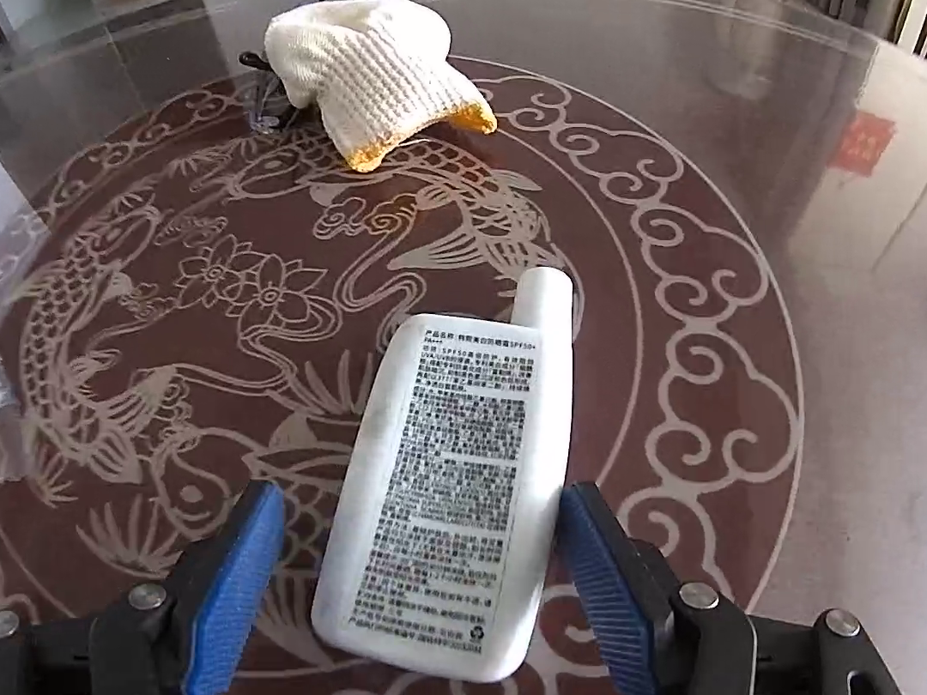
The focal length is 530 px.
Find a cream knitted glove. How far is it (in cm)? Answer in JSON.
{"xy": [374, 68], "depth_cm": 17.6}
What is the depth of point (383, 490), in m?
0.12
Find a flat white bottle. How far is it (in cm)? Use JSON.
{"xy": [451, 497], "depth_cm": 11.4}
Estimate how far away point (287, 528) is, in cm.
12.9
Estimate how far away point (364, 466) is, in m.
0.12
